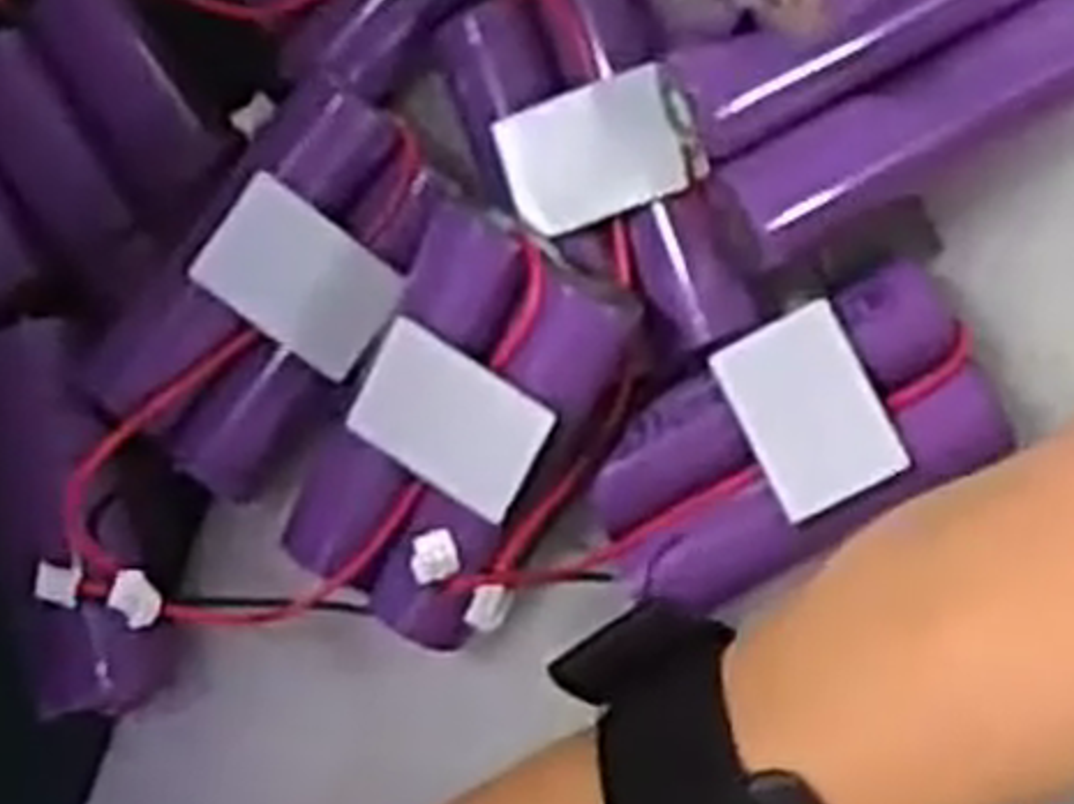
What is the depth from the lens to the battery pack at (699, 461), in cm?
30.2
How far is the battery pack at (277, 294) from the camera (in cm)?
30.7
